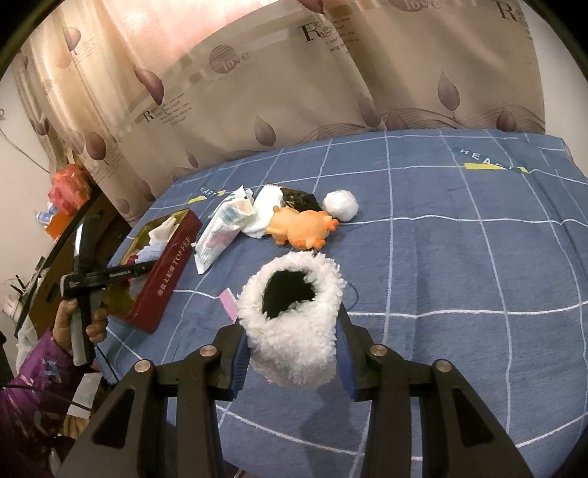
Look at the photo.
> If your eyes travel down the frame, which of the white fleecy cuff or the white pompom is the final one they meet?
the white fleecy cuff
> If the items were listed from top to bottom as they appear in the image, would the white fleecy cuff come before the white pompom?
no
